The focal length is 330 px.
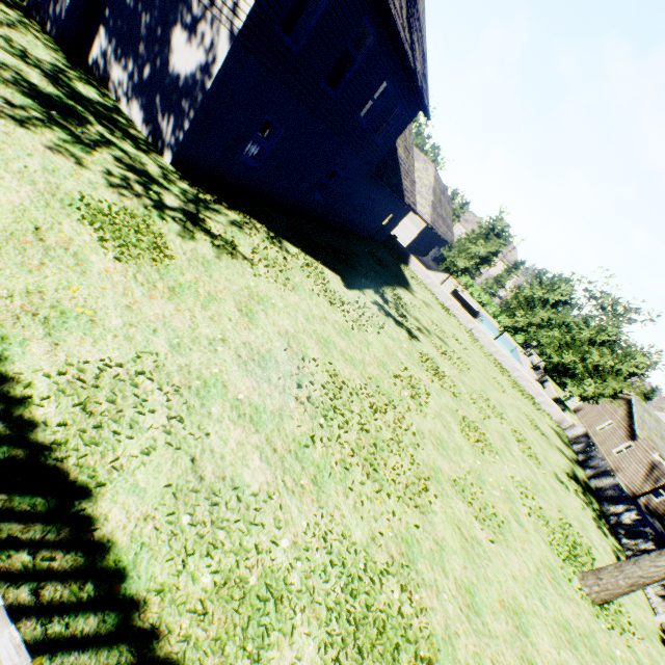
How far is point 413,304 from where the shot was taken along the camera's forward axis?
1869 centimetres

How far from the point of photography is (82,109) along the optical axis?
26.4 feet

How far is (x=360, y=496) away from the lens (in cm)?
548

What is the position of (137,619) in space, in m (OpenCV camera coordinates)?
(-1.61, 2.37, 2.74)

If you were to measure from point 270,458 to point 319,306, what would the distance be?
5.60 meters

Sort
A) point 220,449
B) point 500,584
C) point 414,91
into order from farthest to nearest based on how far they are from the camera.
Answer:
1. point 414,91
2. point 500,584
3. point 220,449

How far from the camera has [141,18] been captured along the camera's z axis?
8977 mm

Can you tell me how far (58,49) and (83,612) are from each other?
1375 centimetres

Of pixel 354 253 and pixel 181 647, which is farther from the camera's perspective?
pixel 354 253

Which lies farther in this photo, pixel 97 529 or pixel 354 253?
pixel 354 253

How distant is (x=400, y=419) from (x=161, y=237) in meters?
6.73

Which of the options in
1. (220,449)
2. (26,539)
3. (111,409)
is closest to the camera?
(26,539)

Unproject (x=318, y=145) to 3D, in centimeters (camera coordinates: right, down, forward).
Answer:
(-54, -717, 1279)

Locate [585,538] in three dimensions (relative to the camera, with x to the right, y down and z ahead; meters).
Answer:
(8.90, 7.25, 11.70)

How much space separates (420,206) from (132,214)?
30.6 meters

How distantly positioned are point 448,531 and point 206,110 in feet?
37.5

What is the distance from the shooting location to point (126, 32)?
30.5ft

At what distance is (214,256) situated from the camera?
758 cm

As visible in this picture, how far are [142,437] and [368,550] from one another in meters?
3.50

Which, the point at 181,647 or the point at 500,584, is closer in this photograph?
the point at 181,647

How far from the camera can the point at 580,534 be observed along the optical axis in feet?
38.1

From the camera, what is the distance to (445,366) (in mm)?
14625

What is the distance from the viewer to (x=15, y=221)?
4559mm
